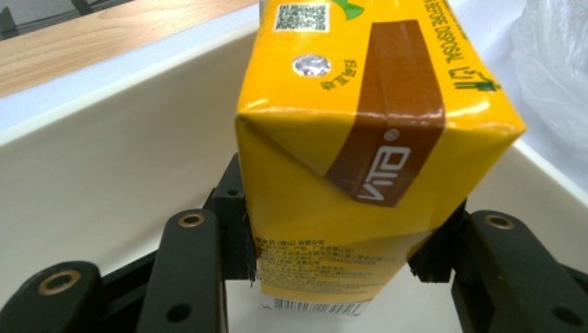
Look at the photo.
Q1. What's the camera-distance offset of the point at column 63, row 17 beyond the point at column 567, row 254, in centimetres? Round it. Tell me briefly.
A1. I'd say 109 cm.

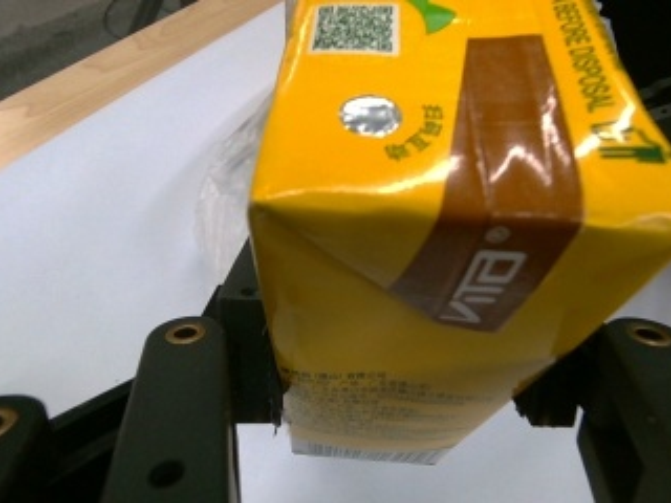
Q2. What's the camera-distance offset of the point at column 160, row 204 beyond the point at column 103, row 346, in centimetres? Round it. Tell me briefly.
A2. I'd say 5 cm.

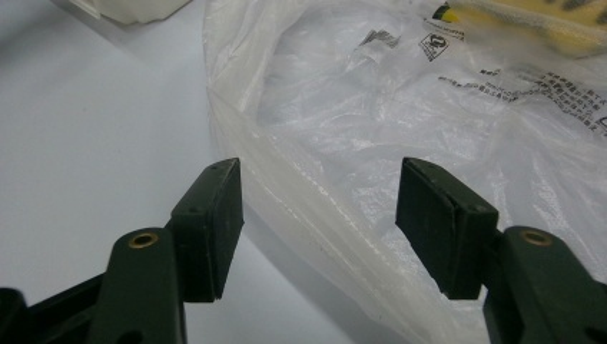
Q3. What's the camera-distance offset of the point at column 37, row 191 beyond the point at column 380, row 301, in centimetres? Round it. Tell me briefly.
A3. I'd say 9 cm.

